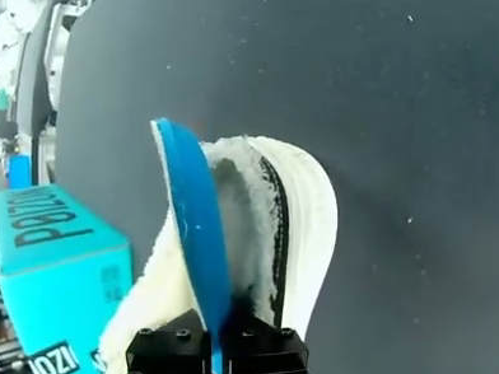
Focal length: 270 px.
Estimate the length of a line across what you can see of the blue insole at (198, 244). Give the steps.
Physical size ≈ 1.7 cm
Edges: (182, 248), (224, 238)
Size in pixels = √((224 − 182)² + (248 − 238)²) = 43 px
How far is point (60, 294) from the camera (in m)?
0.237
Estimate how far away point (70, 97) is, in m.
0.426
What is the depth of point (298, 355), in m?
0.079
